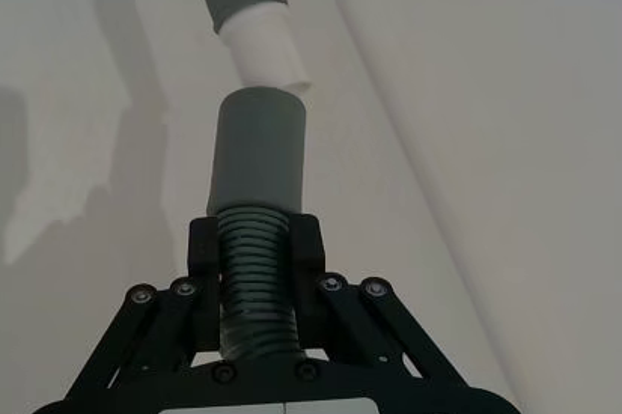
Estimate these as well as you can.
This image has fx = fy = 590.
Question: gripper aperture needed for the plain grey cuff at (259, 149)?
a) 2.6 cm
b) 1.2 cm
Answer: a

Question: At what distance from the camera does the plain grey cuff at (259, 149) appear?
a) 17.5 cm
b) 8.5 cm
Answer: a

